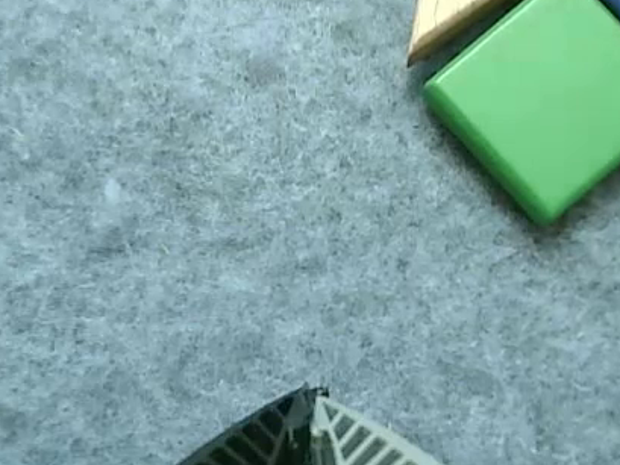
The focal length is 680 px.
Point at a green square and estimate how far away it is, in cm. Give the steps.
Location: (552, 99)
Edge pixels: (493, 28), (616, 164)
Size in the image = √((616 − 493)² + (164 − 28)²) = 183 px
True size ≈ 3.4 cm
Depth = focal length × true size ÷ size in the image = 680 × 3.4 ÷ 183 = 12.6 cm
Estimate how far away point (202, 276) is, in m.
0.136
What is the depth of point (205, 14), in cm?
14.1
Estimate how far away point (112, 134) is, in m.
0.140
